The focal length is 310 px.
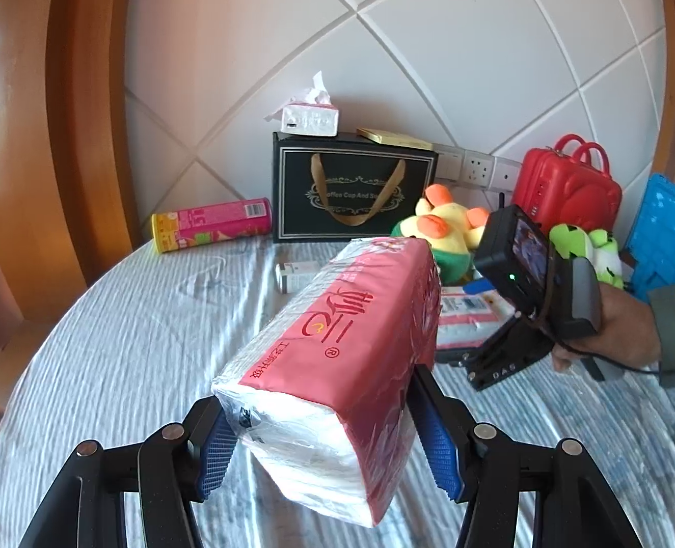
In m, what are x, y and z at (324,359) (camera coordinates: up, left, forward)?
(-0.024, 0.004, 0.086)

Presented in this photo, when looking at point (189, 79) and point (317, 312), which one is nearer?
point (317, 312)

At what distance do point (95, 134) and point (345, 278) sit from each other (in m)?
0.557

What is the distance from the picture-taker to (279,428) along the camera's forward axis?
0.081 metres

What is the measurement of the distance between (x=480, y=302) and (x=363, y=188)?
0.874 ft

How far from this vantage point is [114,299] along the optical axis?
0.373m

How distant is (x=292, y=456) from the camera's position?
87 millimetres

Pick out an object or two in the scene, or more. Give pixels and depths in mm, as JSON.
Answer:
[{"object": "pink tissue pack", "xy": [342, 372], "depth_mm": 81}, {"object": "red case", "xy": [566, 193], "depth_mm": 521}]

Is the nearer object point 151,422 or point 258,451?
point 258,451

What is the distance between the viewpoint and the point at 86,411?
22.5 centimetres

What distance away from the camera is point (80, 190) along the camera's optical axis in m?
0.429

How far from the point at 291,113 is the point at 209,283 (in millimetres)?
283

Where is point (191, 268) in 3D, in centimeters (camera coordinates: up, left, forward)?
(1.0, 22.6, 45.2)

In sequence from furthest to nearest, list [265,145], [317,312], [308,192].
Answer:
1. [265,145]
2. [308,192]
3. [317,312]

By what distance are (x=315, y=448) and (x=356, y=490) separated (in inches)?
1.01

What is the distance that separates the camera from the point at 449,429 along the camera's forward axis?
0.076 meters

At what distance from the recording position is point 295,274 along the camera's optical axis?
416mm

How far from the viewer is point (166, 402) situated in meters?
0.259
